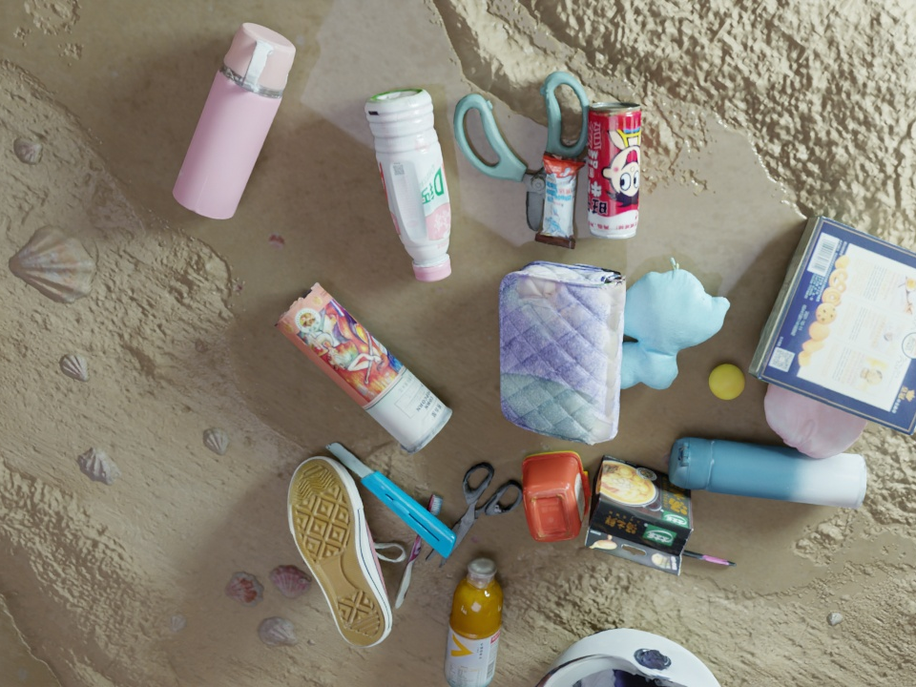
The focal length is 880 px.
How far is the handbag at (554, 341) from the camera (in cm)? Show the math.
Opposite edges: (561, 263), (561, 439)
True size parallel to the image plane ≈ 19.4 cm
Size in pixels = 439 - 263 = 176 px
Distance from the camera = focal length × true size / size in pixels = 880 × 19.4 / 176 = 97.0 cm
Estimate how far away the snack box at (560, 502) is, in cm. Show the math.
Opposite edges: (556, 451), (556, 541)
True size parallel to the image plane ≈ 10.8 cm
Size in pixels = 541 - 451 = 90 px
Distance from the camera = focal length × true size / size in pixels = 880 × 10.8 / 90 = 105.6 cm
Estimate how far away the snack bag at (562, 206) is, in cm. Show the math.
Opposite edges: (563, 158), (554, 245)
True size parallel to the image plane ≈ 9.2 cm
Size in pixels = √((563 - 554)² + (245 - 158)²) = 87 px
Distance from the camera = focal length × true size / size in pixels = 880 × 9.2 / 87 = 93.1 cm
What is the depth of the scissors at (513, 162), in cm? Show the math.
Opposite edges: (541, 85), (541, 224)
True size parallel to the image plane ≈ 14.6 cm
Size in pixels = 224 - 85 = 139 px
Distance from the camera = focal length × true size / size in pixels = 880 × 14.6 / 139 = 92.4 cm
